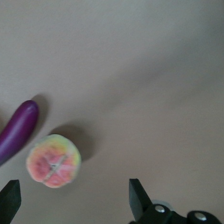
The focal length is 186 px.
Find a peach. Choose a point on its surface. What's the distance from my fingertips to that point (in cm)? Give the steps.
Where the fingertips would meet: pixel (74, 182), depth ≈ 16.4 cm
Peach: pixel (53, 161), depth ≈ 24.8 cm
Forward = object depth − fingertip depth = 24.8 − 16.4 = 8.4 cm
Right of the fingertips ≈ -3.5 cm
Down from the fingertips ≈ 0.2 cm
Distance = √(forward² + right² + down²) = √(8.4² + (-3.5)² + 0.2²) = 9.1 cm
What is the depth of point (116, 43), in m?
0.261
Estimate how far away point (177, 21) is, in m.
0.250
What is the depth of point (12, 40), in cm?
26.4
